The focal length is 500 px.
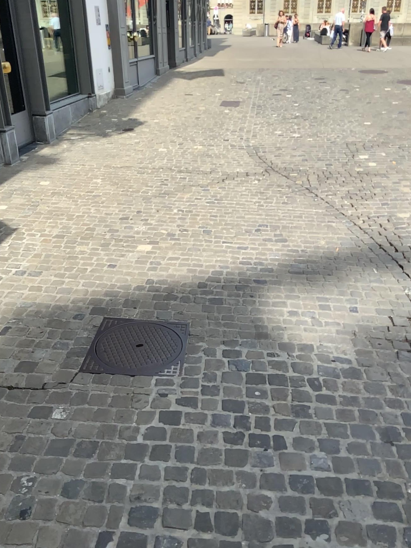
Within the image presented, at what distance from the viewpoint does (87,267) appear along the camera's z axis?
3.51m

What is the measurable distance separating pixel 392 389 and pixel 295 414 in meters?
0.53

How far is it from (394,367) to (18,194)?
391 centimetres

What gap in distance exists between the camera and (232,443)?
205 cm

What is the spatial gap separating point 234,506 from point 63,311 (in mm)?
1637

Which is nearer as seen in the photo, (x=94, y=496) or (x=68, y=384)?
(x=94, y=496)

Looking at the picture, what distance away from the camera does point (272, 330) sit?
2.85 meters

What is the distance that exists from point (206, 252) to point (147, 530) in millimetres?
2364

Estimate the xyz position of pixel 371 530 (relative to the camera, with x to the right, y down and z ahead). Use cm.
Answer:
(57, 88, 170)

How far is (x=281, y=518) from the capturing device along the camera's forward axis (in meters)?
1.74

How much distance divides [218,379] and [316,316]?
2.86 feet

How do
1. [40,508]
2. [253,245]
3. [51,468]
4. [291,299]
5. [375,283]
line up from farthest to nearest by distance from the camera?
[253,245], [375,283], [291,299], [51,468], [40,508]

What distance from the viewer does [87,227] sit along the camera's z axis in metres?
4.19

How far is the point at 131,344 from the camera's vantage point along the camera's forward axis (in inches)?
106

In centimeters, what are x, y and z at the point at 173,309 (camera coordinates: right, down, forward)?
(-19, 22, 303)

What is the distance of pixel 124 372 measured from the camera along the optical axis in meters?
2.47

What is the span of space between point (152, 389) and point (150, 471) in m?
0.50

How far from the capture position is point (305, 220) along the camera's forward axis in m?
4.49

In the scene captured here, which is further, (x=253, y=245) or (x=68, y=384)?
(x=253, y=245)

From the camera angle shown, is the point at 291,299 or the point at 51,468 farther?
the point at 291,299

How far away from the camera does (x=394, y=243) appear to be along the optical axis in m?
4.07

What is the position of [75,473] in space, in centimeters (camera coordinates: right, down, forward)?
(-50, 76, 189)

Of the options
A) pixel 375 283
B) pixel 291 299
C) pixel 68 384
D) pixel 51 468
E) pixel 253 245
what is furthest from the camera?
pixel 253 245
